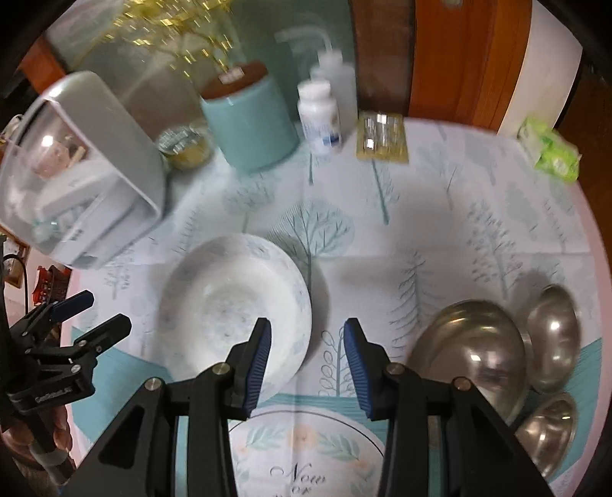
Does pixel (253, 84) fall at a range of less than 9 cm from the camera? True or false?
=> false
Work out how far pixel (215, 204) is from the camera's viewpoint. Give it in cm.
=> 30.0
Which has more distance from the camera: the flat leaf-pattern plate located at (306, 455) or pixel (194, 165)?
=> pixel (194, 165)
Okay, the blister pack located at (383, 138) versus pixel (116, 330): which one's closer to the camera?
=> pixel (116, 330)
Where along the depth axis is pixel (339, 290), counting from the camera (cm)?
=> 22.9
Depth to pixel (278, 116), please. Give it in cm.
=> 24.7
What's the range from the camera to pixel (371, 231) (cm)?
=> 24.6
